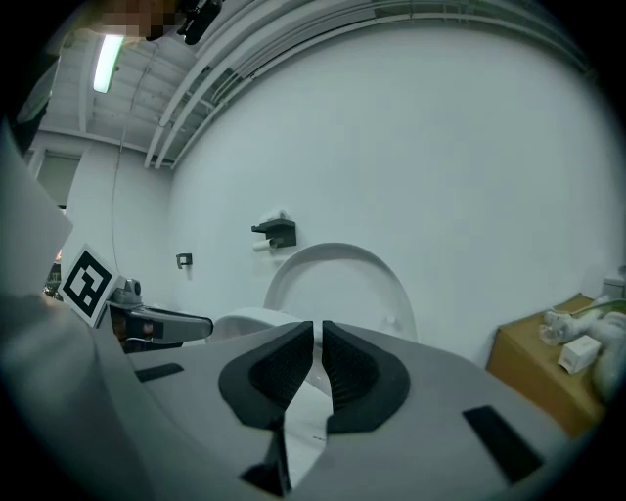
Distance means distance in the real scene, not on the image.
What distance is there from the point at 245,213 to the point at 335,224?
1.652ft

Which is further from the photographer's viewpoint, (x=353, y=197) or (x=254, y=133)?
(x=254, y=133)

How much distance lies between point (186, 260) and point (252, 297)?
0.883 meters

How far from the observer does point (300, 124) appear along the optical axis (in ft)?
1.977

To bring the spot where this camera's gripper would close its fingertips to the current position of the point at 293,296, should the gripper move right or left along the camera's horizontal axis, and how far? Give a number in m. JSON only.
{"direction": "left", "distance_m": 0.044}

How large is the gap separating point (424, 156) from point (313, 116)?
534mm

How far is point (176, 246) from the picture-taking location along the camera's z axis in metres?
1.295

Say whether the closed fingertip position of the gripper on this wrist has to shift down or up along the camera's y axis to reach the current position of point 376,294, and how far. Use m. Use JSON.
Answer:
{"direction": "down", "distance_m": 0.034}

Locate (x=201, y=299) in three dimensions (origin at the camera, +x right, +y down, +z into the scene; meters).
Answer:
(-0.887, 0.386, 0.980)

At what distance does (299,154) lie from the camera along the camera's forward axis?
0.598 m

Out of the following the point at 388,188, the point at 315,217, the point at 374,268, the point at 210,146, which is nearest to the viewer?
the point at 374,268

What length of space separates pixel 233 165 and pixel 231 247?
0.538 m

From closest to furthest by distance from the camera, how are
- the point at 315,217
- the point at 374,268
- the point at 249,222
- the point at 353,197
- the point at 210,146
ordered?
the point at 374,268 → the point at 353,197 → the point at 315,217 → the point at 249,222 → the point at 210,146

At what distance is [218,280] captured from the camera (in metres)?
0.855

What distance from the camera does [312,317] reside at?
1.085 feet

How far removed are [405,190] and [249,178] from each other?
0.755 meters

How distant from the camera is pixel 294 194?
1.979ft

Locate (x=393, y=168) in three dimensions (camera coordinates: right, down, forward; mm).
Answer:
(270, -280, 432)

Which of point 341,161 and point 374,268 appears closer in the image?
point 374,268

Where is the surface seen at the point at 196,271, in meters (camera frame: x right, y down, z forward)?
(-0.971, 0.168, 1.027)

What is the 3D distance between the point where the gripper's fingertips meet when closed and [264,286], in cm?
62.3

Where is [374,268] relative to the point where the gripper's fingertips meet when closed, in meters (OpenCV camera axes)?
(0.130, -0.017, 0.186)

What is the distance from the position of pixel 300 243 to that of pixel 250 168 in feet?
1.807

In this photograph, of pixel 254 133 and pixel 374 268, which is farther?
pixel 254 133

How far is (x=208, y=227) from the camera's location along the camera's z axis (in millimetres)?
929

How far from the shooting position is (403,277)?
0.420m

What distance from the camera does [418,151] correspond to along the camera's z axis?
39.0 cm
